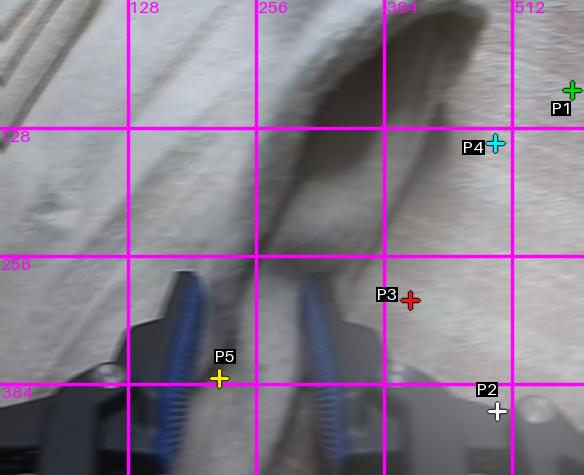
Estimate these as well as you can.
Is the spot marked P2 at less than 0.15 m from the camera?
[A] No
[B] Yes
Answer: B
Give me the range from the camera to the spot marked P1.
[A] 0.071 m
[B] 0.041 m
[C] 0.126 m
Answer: C
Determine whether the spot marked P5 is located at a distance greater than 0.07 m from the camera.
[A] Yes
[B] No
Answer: A
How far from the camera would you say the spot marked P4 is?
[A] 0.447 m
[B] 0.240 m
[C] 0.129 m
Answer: C
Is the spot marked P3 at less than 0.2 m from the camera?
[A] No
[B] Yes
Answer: B
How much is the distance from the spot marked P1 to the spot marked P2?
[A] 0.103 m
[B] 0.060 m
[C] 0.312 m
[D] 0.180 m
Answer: A
